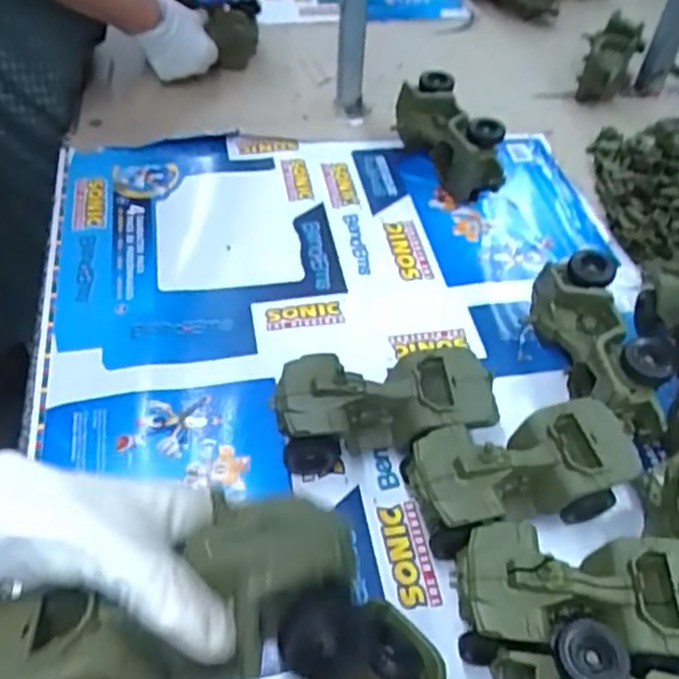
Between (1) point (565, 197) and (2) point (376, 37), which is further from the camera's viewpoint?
(2) point (376, 37)

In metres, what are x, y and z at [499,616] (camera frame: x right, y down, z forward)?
(0.104, 0.181, 0.454)

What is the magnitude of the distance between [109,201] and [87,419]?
29.2 centimetres

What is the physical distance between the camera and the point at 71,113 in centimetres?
87.6

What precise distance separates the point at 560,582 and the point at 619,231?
1.543ft

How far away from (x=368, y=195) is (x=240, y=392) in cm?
31.3

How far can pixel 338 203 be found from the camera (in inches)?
32.17

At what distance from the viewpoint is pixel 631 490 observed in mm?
613

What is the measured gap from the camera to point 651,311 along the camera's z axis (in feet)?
2.259

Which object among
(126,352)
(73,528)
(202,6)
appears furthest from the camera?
(202,6)

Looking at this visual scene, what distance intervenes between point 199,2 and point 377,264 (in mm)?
524

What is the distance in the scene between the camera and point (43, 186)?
91.7cm

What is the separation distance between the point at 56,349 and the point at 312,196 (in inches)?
13.19

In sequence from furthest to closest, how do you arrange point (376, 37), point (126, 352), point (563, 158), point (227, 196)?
point (376, 37) → point (563, 158) → point (227, 196) → point (126, 352)

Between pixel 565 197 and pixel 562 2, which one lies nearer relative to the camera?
pixel 565 197

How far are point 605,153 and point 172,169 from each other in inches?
21.49

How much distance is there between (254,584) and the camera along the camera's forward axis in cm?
29.1

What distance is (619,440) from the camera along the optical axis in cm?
53.6

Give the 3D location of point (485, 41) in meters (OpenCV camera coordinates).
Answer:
(0.240, -0.492, 1.148)

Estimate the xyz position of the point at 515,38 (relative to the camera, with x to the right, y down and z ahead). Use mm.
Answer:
(295, -503, 1163)

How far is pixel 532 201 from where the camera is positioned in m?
0.854

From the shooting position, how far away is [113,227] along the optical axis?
77.3 cm

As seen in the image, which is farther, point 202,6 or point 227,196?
point 202,6
